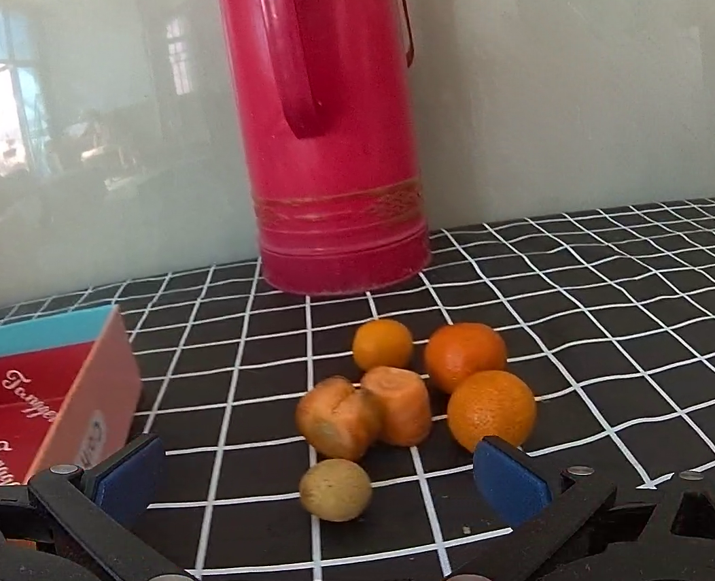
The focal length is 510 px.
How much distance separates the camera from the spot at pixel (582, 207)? Somewhere near 53.2 cm.
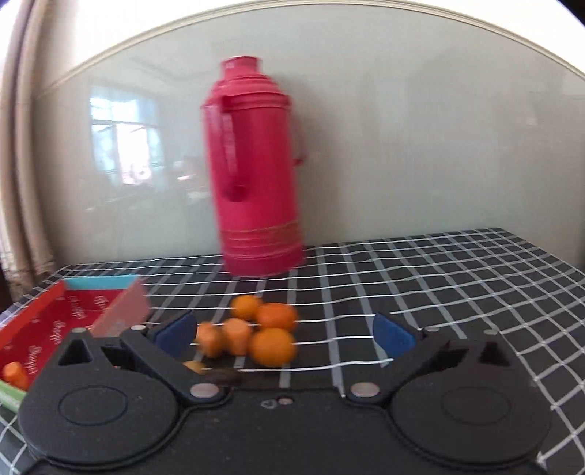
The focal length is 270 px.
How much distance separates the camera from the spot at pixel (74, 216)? Somewhere near 56.0 cm.
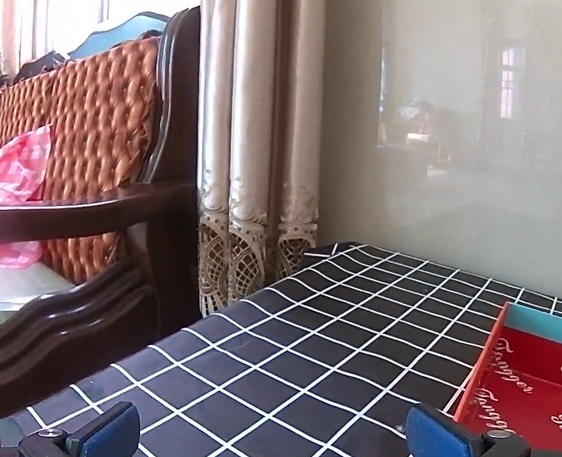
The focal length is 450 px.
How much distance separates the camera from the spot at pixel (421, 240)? Somewhere near 61.8 cm.
